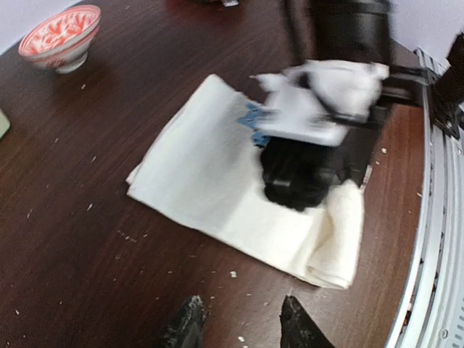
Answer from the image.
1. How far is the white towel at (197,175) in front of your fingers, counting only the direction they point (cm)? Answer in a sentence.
I'd say 12.5 centimetres.
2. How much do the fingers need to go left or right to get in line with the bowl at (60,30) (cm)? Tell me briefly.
25.7 centimetres to the left, approximately.
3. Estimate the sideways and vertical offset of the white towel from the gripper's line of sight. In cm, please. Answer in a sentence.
Move 3.7 centimetres to the left and 0.6 centimetres up.
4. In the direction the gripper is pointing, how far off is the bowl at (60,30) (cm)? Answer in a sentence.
It's 24.0 centimetres.
